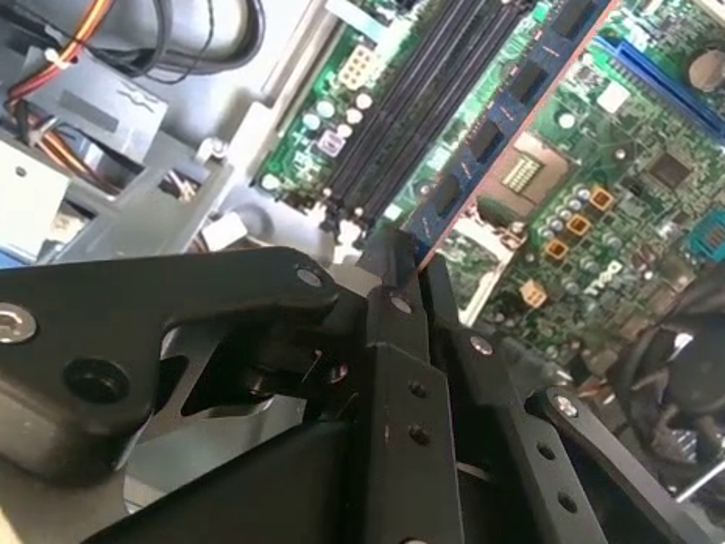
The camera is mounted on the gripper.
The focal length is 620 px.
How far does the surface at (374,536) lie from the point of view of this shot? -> From the lens, the surface at (374,536) is about 6.2 centimeters away.
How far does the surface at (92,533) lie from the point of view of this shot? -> From the lens, the surface at (92,533) is about 6.4 centimeters away.
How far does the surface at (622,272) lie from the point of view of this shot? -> From the lens, the surface at (622,272) is about 36.2 centimeters away.
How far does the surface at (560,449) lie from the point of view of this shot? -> From the lens, the surface at (560,449) is about 9.3 centimeters away.
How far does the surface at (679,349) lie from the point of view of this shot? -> From the lens, the surface at (679,349) is about 29.9 centimeters away.
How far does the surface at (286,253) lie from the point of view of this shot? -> From the lens, the surface at (286,253) is about 11.5 centimeters away.
